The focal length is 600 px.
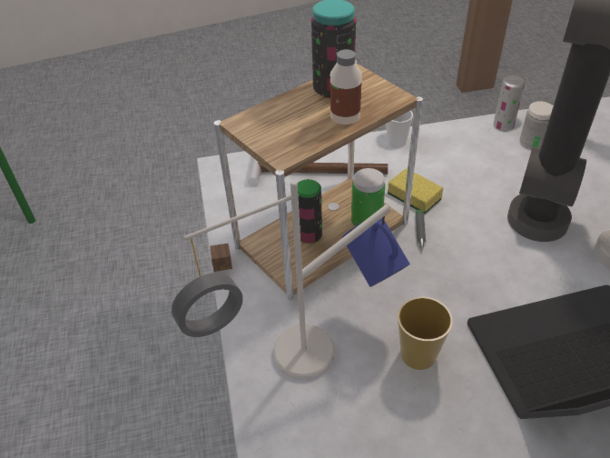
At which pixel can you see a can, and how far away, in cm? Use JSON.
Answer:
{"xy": [309, 211], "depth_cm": 117.3}

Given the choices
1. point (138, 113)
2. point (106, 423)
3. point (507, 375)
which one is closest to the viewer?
point (507, 375)

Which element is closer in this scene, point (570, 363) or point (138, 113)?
point (570, 363)

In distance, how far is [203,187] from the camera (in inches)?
55.18

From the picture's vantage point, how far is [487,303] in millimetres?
1136

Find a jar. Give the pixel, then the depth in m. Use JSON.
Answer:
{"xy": [367, 194], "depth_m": 1.188}

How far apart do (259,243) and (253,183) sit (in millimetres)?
201

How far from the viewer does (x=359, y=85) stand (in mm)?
990

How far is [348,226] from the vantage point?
1273 mm

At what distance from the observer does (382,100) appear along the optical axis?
1.078 meters

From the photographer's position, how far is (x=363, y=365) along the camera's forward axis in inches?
41.34

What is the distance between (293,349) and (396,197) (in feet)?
1.512

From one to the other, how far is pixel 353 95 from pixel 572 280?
57.6cm

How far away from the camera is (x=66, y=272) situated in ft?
6.787

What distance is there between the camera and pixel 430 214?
1.314 meters

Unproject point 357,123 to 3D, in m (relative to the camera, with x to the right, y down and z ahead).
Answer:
(0.090, -0.181, 1.031)

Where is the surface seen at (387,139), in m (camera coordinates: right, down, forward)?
(0.205, -0.223, 1.495)

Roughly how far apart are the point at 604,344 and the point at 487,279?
0.782ft

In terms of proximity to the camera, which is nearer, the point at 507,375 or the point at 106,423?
the point at 507,375
